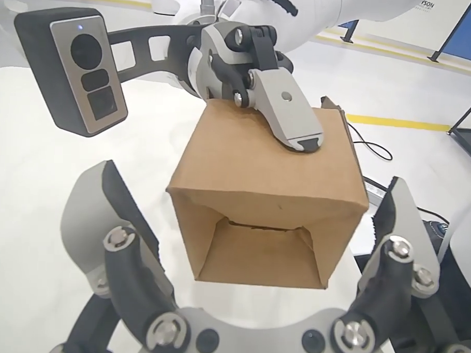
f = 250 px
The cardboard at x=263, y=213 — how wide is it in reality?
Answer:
The true width of the cardboard at x=263, y=213 is 80 millimeters.
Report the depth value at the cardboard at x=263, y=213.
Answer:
The distance from the camera to the cardboard at x=263, y=213 comes out to 111 millimeters.
